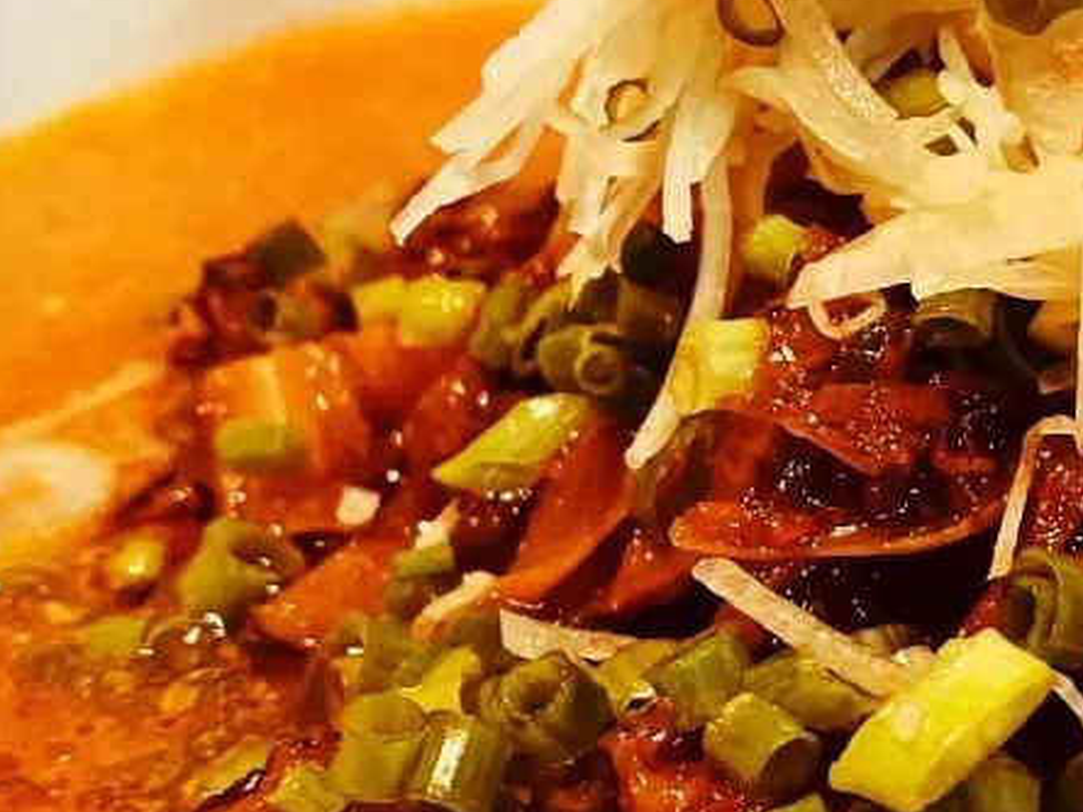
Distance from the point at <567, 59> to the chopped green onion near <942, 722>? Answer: approximately 0.045 m
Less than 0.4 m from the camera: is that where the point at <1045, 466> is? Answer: yes
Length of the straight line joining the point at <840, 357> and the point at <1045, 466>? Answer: approximately 0.012 m
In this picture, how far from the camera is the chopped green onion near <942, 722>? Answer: approximately 0.172 m
